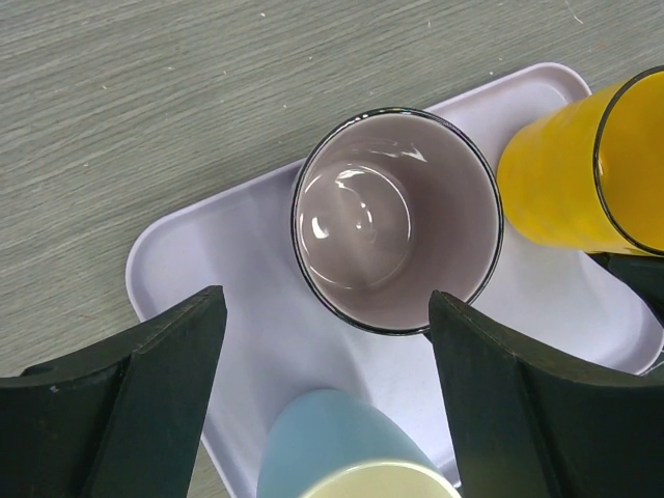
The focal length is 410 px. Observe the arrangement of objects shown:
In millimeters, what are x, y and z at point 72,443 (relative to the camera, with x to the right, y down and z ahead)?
(-40, 30, 62)

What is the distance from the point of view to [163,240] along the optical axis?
0.712 feet

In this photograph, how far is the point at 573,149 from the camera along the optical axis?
0.193m

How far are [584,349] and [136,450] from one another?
29.6 centimetres

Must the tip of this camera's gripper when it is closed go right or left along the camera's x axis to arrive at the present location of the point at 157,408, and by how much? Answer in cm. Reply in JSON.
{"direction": "left", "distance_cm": 3.7}

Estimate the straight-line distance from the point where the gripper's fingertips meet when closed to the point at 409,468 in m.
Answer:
0.068

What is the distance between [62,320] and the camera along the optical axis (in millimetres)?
215

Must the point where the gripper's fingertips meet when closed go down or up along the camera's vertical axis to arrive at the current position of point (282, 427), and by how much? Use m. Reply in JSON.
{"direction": "down", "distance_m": 0.071}

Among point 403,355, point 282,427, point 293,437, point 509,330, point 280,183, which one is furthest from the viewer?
point 403,355

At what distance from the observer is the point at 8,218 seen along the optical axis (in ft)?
0.682

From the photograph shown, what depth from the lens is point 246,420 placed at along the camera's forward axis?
0.234 metres

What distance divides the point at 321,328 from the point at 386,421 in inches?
2.83

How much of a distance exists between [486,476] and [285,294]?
158 millimetres

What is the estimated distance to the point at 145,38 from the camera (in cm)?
21.8

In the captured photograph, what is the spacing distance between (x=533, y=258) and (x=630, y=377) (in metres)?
0.216

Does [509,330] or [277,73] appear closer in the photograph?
[509,330]

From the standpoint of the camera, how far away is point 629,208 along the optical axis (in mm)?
242

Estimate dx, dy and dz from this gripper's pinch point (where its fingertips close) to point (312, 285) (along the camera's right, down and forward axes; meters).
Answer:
(-0.005, -0.004, 0.004)

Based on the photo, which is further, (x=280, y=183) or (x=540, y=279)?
(x=540, y=279)

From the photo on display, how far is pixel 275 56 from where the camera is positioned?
0.765 ft

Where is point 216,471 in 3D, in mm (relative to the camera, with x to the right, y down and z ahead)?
(-68, 129, 235)

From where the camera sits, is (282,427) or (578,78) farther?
(578,78)

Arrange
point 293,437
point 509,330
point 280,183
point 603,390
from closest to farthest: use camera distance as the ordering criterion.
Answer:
point 603,390
point 509,330
point 293,437
point 280,183

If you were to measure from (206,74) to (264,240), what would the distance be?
98 millimetres

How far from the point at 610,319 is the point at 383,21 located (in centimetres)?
25.4

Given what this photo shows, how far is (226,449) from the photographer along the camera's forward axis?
232 millimetres

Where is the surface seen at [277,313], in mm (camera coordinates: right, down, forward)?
(-32, 37, 236)
